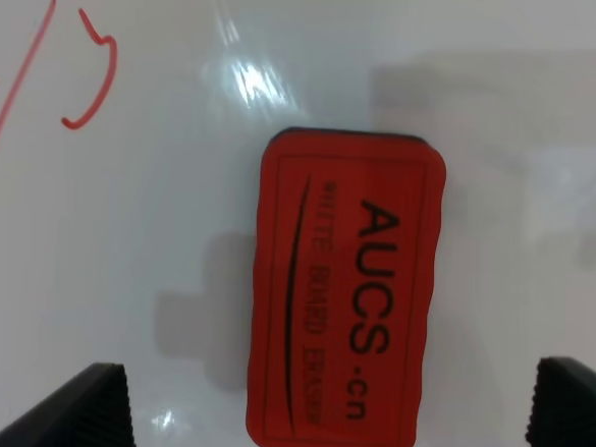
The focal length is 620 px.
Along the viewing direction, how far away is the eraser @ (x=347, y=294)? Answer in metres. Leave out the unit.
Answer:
0.188
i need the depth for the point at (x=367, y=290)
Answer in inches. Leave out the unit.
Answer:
7.4
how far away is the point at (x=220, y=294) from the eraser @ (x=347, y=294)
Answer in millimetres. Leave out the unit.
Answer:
48
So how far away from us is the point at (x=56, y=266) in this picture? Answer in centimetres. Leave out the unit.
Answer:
21.3
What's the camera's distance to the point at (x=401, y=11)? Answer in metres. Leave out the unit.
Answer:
0.193
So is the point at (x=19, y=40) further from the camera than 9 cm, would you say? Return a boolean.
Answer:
True
